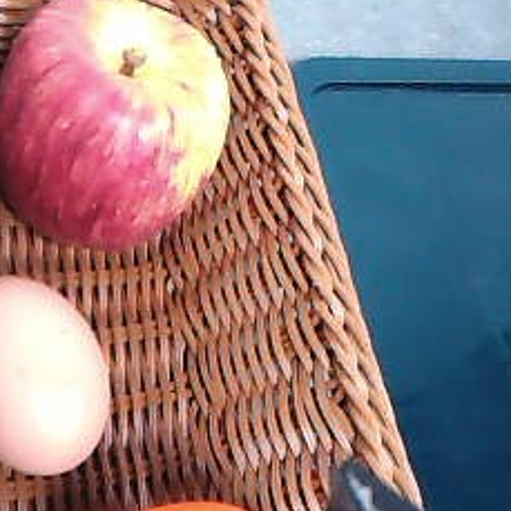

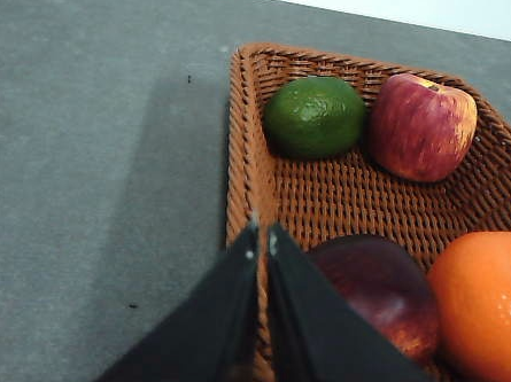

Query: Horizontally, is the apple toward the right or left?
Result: Right.
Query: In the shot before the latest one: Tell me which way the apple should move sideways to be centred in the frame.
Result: Right.
